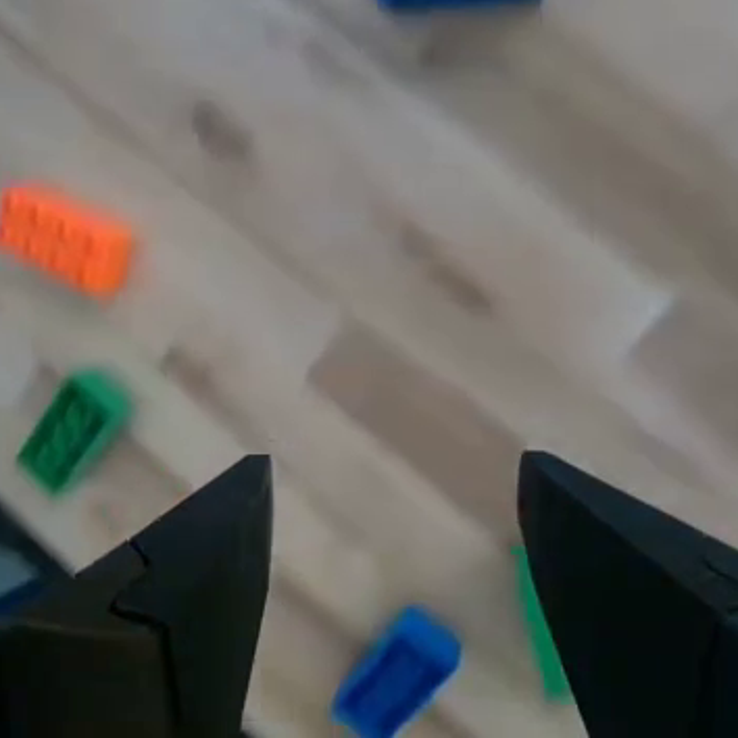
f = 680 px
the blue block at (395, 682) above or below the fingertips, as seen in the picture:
below
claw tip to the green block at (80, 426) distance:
270 mm
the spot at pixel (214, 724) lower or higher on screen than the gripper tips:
lower
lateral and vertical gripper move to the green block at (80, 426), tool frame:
142 mm left, 93 mm down
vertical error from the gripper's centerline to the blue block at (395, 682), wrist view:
206 mm down
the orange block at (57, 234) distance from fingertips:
275 mm
